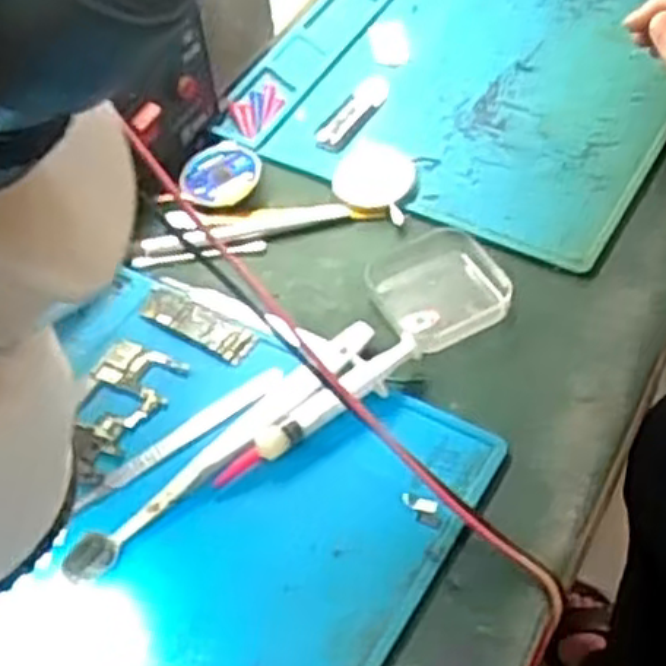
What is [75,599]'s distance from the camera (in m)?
0.410

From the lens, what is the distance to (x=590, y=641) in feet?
3.511

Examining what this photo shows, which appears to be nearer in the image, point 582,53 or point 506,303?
point 506,303

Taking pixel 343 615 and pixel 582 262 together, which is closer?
pixel 343 615

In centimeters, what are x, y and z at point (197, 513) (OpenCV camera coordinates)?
(-6.0, 8.1, 43.6)

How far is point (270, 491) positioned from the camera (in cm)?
44.1

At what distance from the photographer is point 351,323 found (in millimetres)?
493

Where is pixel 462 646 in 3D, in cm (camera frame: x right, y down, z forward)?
(5.4, 13.0, 39.5)

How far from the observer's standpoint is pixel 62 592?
16.18 inches

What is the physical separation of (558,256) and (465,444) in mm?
129

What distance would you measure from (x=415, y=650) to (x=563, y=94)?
352 millimetres

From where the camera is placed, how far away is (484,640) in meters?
0.395

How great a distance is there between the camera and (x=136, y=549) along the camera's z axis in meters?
0.425

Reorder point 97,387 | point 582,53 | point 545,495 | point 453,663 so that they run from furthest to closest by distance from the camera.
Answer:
point 582,53 → point 97,387 → point 545,495 → point 453,663

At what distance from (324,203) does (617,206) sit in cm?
16.1

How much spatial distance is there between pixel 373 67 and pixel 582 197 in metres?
0.162

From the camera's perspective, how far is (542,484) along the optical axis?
43.8cm

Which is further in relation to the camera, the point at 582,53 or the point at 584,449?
the point at 582,53

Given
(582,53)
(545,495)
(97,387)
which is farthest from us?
(582,53)

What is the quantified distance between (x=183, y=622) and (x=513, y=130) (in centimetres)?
33.9

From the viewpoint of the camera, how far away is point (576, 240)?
0.522 metres

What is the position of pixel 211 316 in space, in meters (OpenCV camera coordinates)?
(-0.061, -0.008, 0.505)

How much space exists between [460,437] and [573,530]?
68 millimetres
